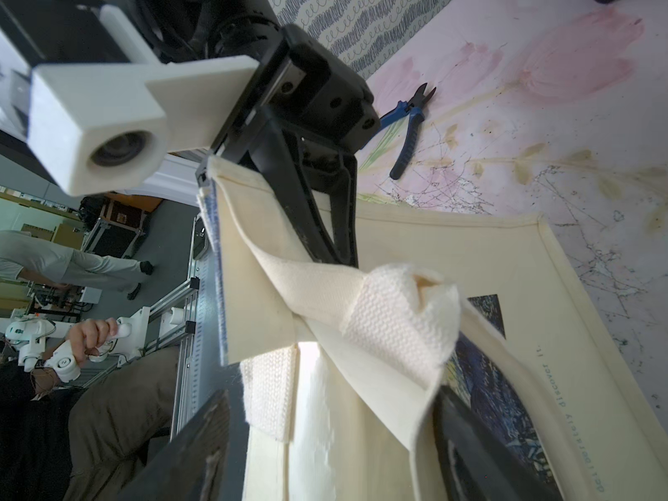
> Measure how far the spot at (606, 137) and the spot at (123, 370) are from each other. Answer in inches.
45.8
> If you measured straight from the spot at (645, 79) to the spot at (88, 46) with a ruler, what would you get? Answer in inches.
17.7
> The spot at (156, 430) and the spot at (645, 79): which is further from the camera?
spot at (156, 430)
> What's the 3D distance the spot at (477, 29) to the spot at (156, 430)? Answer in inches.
46.9
